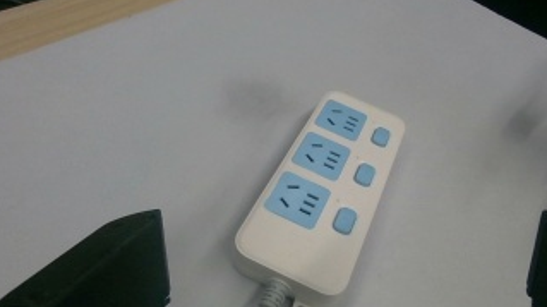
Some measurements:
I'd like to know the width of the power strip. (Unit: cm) 7.0 cm
